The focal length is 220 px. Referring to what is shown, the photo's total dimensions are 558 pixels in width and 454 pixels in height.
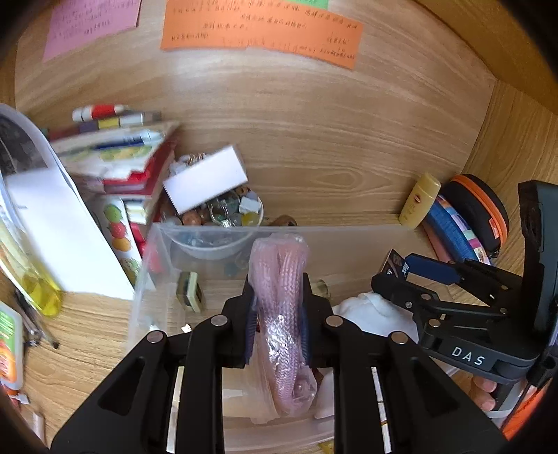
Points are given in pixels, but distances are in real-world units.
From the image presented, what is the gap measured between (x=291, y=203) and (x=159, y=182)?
7.21 inches

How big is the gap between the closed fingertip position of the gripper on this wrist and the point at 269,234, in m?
0.06

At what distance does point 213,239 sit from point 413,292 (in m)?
0.16

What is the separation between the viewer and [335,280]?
23.8 centimetres

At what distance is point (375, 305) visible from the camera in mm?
137

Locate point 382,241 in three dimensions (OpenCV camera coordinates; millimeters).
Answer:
(112, 15, 216)

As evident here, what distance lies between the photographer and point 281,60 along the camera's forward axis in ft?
0.57

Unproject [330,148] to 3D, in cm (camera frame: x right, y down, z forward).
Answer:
(6.5, -10.0, 25.8)

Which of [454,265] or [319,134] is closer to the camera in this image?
[454,265]

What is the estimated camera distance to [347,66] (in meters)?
0.18

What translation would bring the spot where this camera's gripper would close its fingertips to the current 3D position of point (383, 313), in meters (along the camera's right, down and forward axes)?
(0.075, 0.027, 0.002)

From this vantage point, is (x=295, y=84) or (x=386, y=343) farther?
(x=295, y=84)

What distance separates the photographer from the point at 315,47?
0.17 meters

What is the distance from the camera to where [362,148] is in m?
0.26

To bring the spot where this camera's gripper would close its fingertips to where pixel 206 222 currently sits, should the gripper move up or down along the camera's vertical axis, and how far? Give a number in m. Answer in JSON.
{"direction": "up", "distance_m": 0.039}

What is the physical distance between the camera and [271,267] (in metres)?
0.10

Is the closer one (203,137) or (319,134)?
(203,137)

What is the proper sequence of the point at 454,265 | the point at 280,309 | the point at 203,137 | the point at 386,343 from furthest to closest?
the point at 203,137, the point at 454,265, the point at 280,309, the point at 386,343

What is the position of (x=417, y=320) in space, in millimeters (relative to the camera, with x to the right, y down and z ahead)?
(82, 56, 100)

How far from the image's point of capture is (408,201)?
1.050ft

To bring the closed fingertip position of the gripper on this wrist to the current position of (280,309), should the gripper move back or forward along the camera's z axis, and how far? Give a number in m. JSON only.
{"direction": "back", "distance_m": 0.041}

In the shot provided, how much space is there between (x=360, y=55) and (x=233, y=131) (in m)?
0.17

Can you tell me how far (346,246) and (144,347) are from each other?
0.632 feet

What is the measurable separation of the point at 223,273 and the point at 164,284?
0.07 metres

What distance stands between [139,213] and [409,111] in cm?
34.2

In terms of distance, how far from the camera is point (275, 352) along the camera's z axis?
0.09 meters

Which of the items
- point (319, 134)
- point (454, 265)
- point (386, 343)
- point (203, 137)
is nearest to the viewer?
point (386, 343)
